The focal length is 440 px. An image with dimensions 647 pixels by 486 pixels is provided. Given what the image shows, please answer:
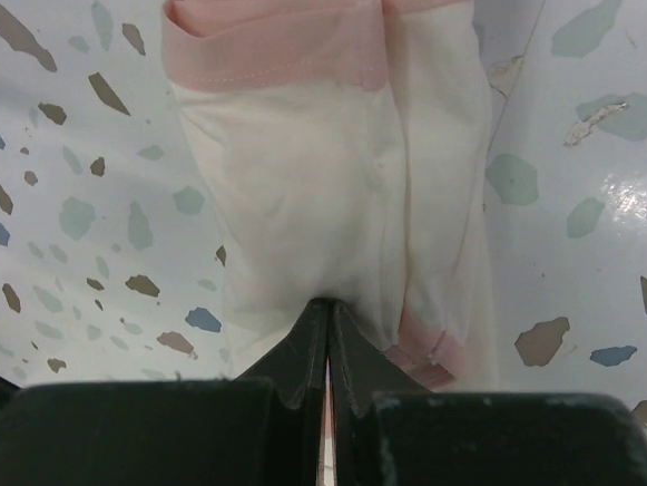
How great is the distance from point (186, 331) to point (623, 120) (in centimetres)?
17.6

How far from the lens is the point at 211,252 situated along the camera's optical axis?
0.17m

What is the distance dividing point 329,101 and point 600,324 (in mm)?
97

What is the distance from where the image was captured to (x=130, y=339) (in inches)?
8.55

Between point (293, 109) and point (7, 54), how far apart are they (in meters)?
0.12

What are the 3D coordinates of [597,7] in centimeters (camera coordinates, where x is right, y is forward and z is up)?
(5.7, 9.1, 4.9)

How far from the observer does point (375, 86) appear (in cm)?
10.3

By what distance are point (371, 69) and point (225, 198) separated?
0.06 m

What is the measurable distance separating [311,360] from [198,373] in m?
0.14

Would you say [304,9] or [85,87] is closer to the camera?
[304,9]

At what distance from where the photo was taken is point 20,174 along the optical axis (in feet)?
0.63

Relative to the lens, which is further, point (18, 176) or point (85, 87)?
point (18, 176)

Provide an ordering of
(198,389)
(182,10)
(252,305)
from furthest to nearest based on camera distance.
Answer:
(252,305)
(182,10)
(198,389)

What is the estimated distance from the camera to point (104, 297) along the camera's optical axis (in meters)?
0.21

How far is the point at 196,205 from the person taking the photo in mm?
160

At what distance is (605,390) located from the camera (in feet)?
0.42

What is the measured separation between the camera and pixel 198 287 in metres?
0.18

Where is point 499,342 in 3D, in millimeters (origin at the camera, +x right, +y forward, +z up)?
(55, 136, -31)

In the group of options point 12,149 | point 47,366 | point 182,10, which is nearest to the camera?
point 182,10

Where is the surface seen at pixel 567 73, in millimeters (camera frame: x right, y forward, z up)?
(55, 98, 38)

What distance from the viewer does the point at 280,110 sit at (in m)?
0.12

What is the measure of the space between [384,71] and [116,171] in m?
0.12

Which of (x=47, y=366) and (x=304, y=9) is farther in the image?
(x=47, y=366)
